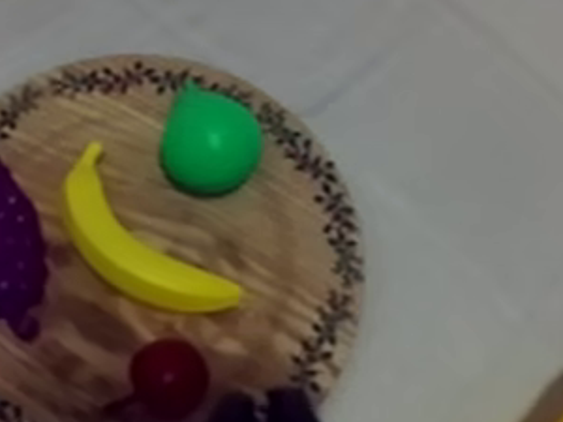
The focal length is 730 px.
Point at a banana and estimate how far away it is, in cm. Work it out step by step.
Position in the image: (166, 282)
Endpoints: (67, 176), (199, 312)
Size in pixels = sqrt((199 - 67)^2 + (312 - 176)^2) = 190 px
True size ≈ 12.1 cm
Depth = focal length * true size / size in pixels = 730 * 12.1 / 190 = 46.5 cm
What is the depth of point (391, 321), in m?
0.486
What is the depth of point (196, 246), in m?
0.475
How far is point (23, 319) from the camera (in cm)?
40.1
